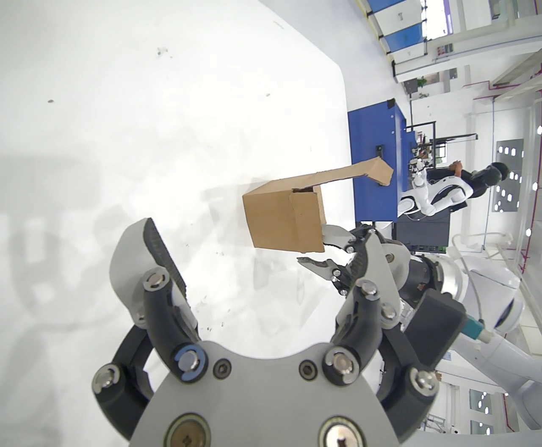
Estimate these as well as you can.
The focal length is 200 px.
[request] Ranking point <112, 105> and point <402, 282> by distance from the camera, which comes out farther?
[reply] point <402, 282>
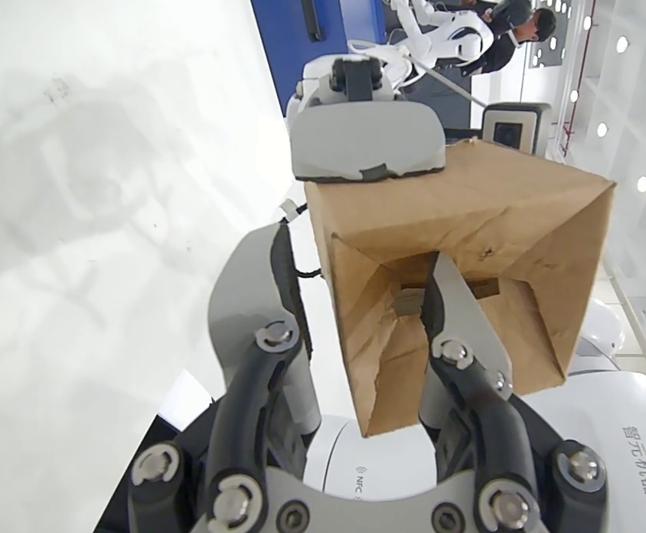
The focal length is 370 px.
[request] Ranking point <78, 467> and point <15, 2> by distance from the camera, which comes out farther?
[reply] point <78, 467>
